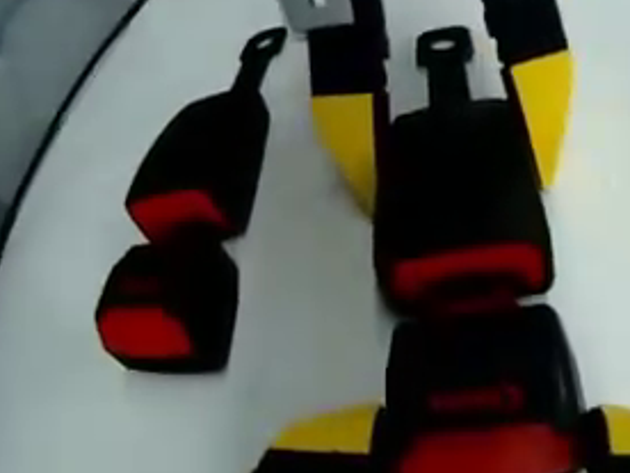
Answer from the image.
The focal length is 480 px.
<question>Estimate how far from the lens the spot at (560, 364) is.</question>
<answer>10.1 cm</answer>
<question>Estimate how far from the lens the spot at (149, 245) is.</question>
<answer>18.1 cm</answer>
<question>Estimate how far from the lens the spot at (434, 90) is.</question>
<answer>17.8 cm</answer>
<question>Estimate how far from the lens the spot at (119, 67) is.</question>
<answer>35.9 cm</answer>
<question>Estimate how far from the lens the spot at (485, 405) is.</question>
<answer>10.0 cm</answer>
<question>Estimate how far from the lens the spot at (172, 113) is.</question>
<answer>27.9 cm</answer>
